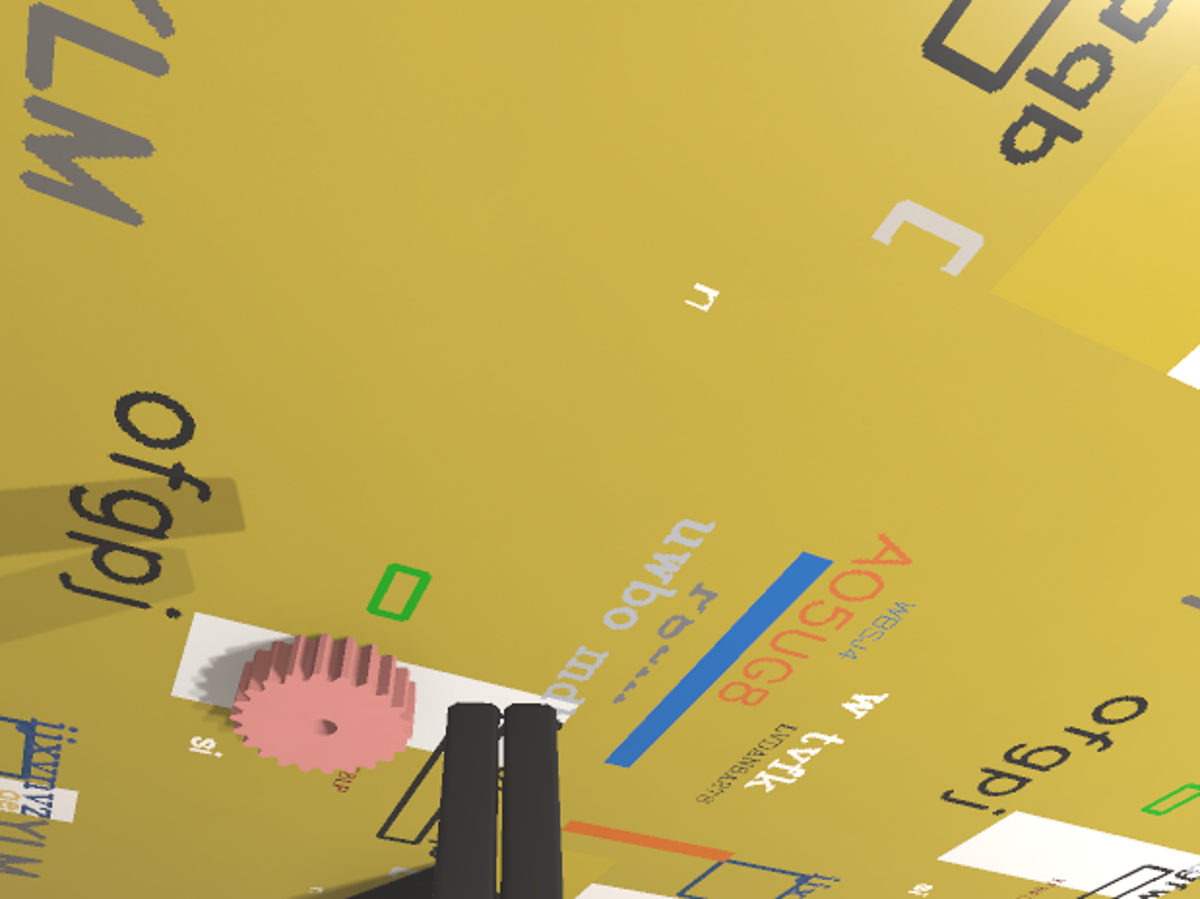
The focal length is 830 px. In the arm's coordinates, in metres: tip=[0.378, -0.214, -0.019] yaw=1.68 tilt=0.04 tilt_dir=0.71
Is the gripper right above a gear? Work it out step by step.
Gear: at (324, 704)
Going straight down, the gripper lands at: (501, 468)
Gap right in the picture ≈ -0.044 m
Gap up in the picture ≈ -0.069 m
Picture right, in the arm's axes = (cos(yaw), sin(yaw)) = (cos(1.68), sin(1.68)) = (-0.109, 0.994)
Picture up, in the arm's axes = (-sin(yaw), cos(yaw)) = (-0.994, -0.109)
Move = gap right × picture right + gap up × picture up = -0.044 × (-0.109, 0.994) + (-0.069) × (-0.994, -0.109) = (0.073, -0.036) m
Target = tip + move = (0.378, -0.214) + (0.073, -0.036) = (0.451, -0.250) m
Distance to move = √(0.073² + (-0.036)²) = 0.081 m
Lined up (within 0.02 m)? 0.081 ≥ 0.02, so no
